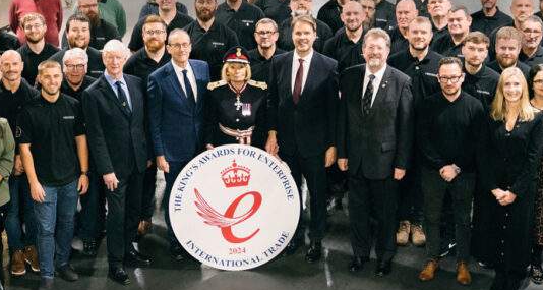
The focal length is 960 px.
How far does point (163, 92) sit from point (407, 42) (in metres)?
2.33

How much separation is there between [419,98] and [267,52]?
1285 mm

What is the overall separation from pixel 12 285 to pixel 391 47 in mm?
3928

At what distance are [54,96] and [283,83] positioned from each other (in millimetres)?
1824

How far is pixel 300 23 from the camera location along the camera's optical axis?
7609 millimetres

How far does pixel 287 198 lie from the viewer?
7.71 m

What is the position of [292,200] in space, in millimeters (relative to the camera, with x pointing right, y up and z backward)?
(164, -448, -7730)

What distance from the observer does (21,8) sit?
34.1ft

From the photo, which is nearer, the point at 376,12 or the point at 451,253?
the point at 451,253

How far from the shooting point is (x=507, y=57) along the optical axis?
7654 millimetres

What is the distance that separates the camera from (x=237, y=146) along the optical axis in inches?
295

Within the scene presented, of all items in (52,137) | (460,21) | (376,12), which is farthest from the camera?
(376,12)

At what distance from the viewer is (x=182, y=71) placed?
7618mm

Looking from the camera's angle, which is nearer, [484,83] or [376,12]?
[484,83]

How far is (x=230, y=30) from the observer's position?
8.69 metres

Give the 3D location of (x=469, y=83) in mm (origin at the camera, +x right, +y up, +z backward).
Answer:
(1533, 476, -7628)

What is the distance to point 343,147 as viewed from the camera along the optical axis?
768cm

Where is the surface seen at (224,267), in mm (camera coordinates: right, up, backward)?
(-383, -986, -7742)

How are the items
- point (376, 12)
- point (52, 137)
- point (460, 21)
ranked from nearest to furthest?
point (52, 137)
point (460, 21)
point (376, 12)

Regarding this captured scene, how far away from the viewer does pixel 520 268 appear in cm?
745

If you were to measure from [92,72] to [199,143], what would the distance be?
1255mm

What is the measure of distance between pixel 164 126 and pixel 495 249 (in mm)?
2786
